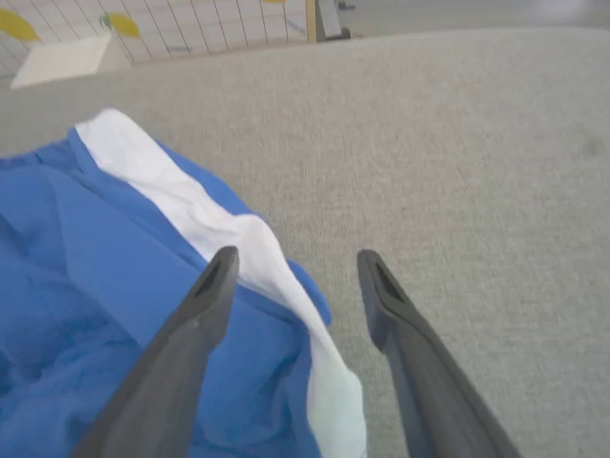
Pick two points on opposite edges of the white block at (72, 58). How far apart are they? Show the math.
Real size ≈ 23.8 cm
Edge pixels: (20, 68), (121, 50)
Size in the image = sqrt((121 - 20)^2 + (68 - 50)^2) = 103 px
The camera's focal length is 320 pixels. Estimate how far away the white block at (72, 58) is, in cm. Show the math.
Depth = focal length * real size / size in the image = 320 * 23.8 / 103 = 73.9 cm
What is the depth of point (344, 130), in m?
0.21
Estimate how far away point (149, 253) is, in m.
0.15
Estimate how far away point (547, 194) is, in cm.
18.0
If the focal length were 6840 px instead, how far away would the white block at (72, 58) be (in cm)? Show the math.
Depth = focal length * real size / size in the image = 6840 * 23.8 / 103 = 1580.5 cm
